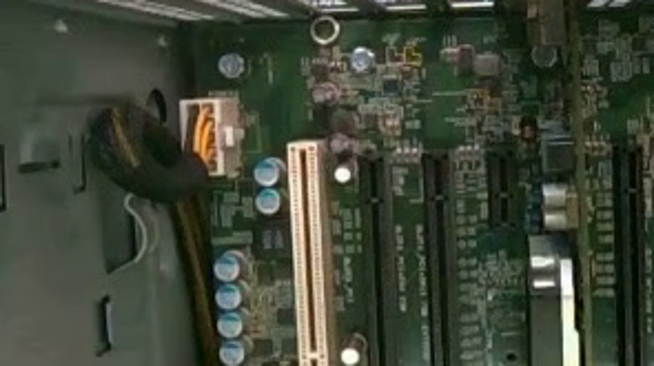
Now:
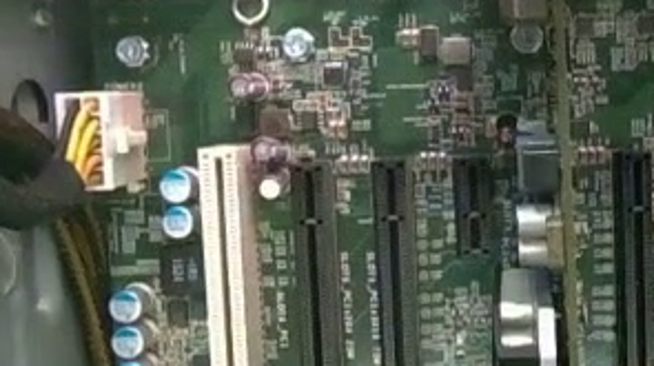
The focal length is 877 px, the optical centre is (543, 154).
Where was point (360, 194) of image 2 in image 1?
[411, 179]
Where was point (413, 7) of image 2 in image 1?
[453, 30]
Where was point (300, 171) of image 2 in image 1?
[365, 161]
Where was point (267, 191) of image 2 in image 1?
[340, 177]
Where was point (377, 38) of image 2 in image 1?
[426, 55]
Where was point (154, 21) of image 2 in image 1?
[248, 41]
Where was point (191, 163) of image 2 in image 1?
[279, 154]
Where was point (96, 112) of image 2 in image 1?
[211, 114]
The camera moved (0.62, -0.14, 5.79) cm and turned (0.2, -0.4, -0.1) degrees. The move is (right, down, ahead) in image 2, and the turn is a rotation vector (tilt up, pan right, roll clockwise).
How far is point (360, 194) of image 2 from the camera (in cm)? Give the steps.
In image 1: (411, 179)
Lens distortion: small
Corrected for the turn = (411, 179) rotated by (-0.2, 0.4, 0.1) degrees = (417, 182)
Disparity in x = 417 - 360 = 57 px
Pixels from centre = 417 - 543 = -126 px
Depth = (focal length * move right - pixels from centre * move ahead) / disparity = (877 * 0.62 - (-126) * 5.79) / 57 = (543.74 - (-729.54)) / 57 = 1273.28 / 57 = 22.3 cm
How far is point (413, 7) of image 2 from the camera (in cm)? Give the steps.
In image 1: (453, 30)
Lens distortion: small
Corrected for the turn = (453, 30) rotated by (-0.2, 0.4, 0.1) degrees = (459, 33)
Disparity in x = 459 - 413 = 46 px
Pixels from centre = 459 - 543 = -84 px
Depth = (focal length * move right - pixels from centre * move ahead) / disparity = (877 * 0.62 - (-84) * 5.79) / 46 = (543.74 - (-486.36)) / 46 = 1030.1 / 46 = 22.4 cm
